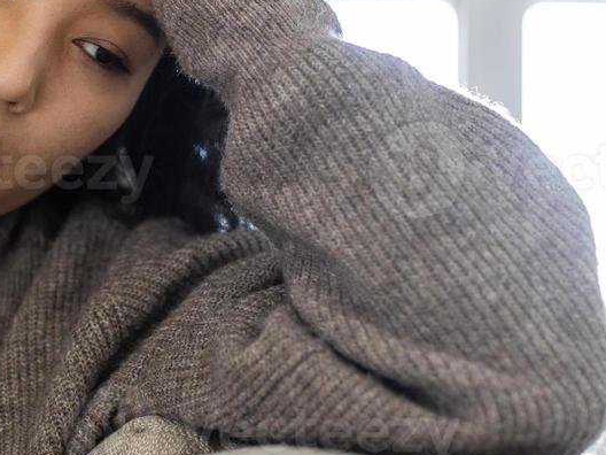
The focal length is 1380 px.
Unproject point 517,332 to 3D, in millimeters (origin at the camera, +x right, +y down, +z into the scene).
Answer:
(135, 67, 896)

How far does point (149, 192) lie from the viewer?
4.14 feet

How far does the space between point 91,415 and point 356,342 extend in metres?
0.22

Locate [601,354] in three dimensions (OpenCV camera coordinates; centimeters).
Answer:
(19, 8, 90)

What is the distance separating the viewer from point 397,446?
0.89m

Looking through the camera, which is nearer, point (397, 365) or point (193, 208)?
point (397, 365)

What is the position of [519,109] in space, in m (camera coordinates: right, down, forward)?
(0.44, -0.24, 2.88)

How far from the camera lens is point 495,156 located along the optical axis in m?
0.99

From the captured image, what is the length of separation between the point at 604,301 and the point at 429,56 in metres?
1.98

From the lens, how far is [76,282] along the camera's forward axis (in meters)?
1.14

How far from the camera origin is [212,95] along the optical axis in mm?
1264

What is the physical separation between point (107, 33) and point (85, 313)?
0.22m

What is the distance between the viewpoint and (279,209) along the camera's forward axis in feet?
3.22

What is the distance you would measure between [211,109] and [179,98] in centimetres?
3

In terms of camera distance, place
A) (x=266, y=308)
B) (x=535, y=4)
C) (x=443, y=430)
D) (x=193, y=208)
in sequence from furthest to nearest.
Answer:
(x=535, y=4), (x=193, y=208), (x=266, y=308), (x=443, y=430)

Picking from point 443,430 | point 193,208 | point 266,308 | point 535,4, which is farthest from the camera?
point 535,4

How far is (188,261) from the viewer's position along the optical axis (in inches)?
43.5

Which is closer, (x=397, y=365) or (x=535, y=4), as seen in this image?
(x=397, y=365)

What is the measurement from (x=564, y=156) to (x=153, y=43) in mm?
1847

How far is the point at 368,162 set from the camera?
0.96 meters

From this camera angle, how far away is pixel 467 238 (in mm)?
924

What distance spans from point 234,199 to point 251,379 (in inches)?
5.8

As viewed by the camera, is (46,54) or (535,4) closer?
(46,54)
